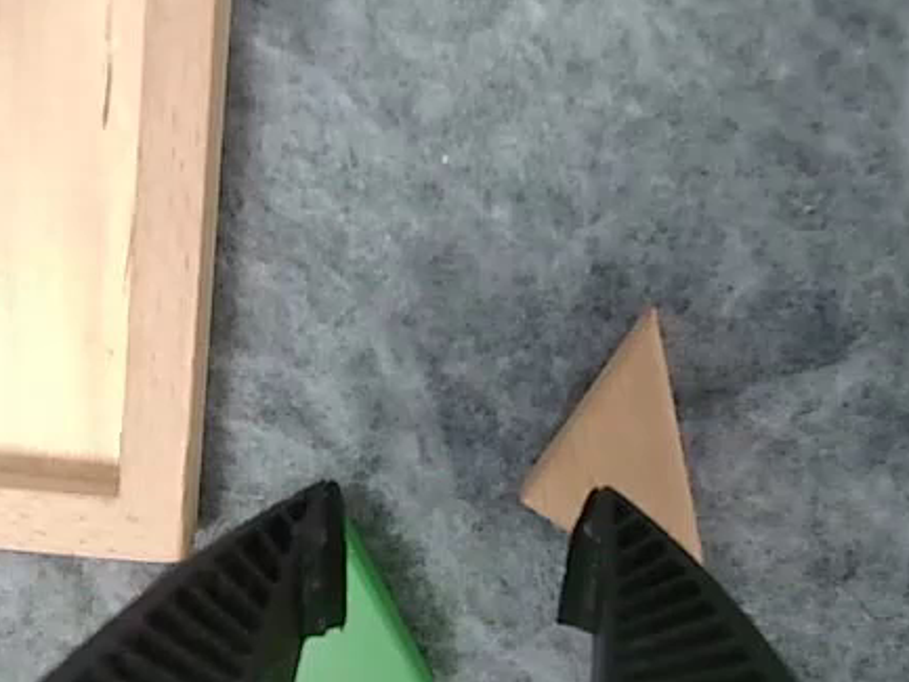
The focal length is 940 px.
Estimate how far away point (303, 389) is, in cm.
14.6
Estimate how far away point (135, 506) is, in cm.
14.0
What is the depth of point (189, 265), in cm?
13.5
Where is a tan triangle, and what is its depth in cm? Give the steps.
Pixel: (620, 437)
Edges: (537, 460), (682, 433)
Apparent size = √((682 - 537)² + (460 - 433)²) = 147 px
Physical size ≈ 2.1 cm
Distance from the camera = focal length × physical size / apparent size = 940 × 2.1 / 147 = 13.4 cm
